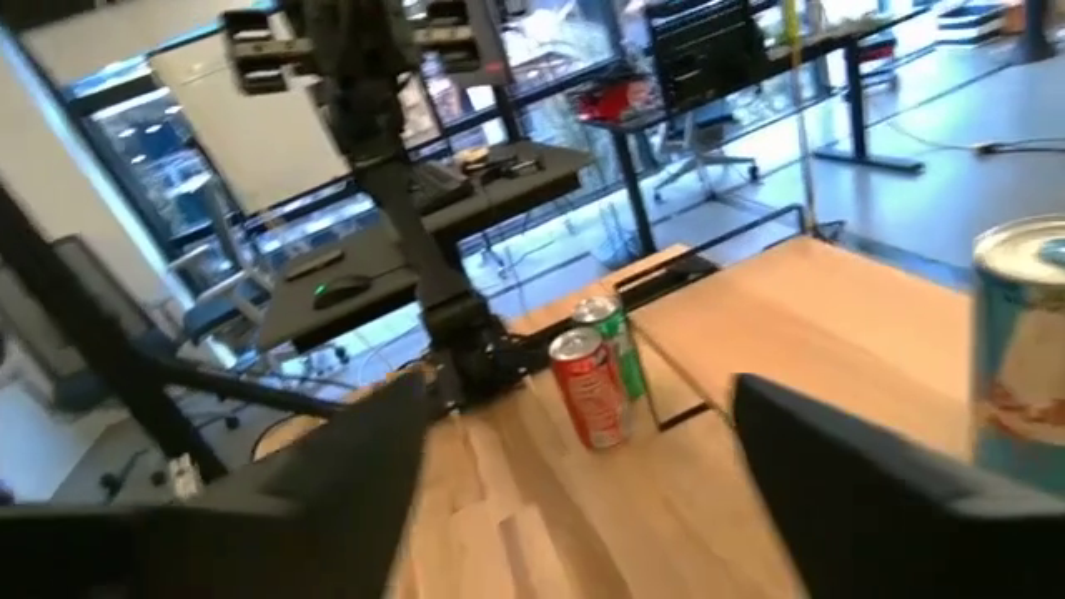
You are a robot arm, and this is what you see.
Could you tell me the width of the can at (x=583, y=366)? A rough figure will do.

Best guess: 6 centimetres.

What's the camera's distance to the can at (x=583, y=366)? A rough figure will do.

Depth: 53 centimetres.

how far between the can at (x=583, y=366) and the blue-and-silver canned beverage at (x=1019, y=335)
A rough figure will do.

~37 centimetres

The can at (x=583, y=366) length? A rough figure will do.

13 centimetres, roughly.

